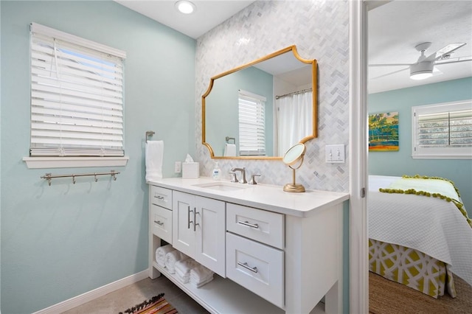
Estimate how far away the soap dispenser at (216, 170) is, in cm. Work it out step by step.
Opposite edges: (217, 161), (216, 179)
Physical span ≈ 17.8 cm
Span in pixels = sqrt((217 - 216)^2 + (179 - 161)^2) = 18 px
Focal length ≈ 210 px
Distance = focal length * physical span / span in pixels = 210 * 17.8 / 18 = 207.7 cm
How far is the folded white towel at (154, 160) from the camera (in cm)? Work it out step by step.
Opposite edges: (154, 140), (154, 179)
Physical span ≈ 37.3 cm
Span in pixels = 179 - 140 = 39 px
Distance = focal length * physical span / span in pixels = 210 * 37.3 / 39 = 200.8 cm
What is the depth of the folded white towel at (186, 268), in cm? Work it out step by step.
Opposite edges: (175, 264), (198, 264)
Physical span ≈ 18.2 cm
Span in pixels = 198 - 175 = 23 px
Distance = focal length * physical span / span in pixels = 210 * 18.2 / 23 = 166.2 cm
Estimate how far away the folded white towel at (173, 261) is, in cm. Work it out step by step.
Opposite edges: (184, 254), (168, 271)
Physical span ≈ 20.3 cm
Span in pixels = sqrt((184 - 168)^2 + (271 - 254)^2) = 23 px
Distance = focal length * physical span / span in pixels = 210 * 20.3 / 23 = 185.3 cm
